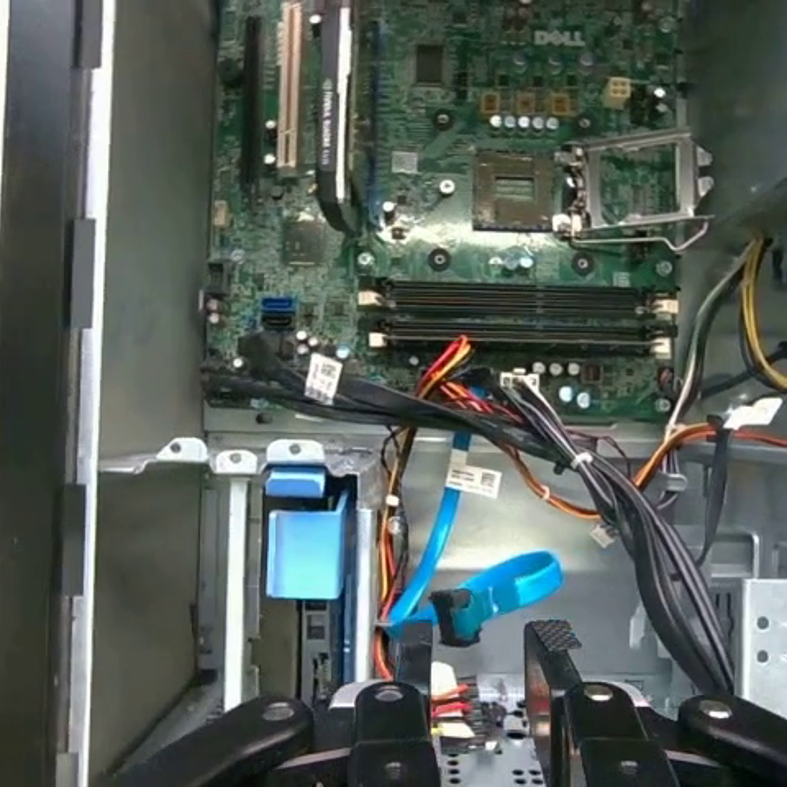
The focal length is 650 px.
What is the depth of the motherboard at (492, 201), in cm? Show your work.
Real size ~ 24.0 cm
Edges: (213, 185), (677, 213)
Size in the image = sqrt((677 - 213)**2 + (213 - 185)**2) = 465 px
Distance = focal length * real size / size in the image = 650 * 24.0 / 465 = 33.5 cm
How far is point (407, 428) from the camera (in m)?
0.286
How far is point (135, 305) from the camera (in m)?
0.243
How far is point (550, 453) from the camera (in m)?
0.283
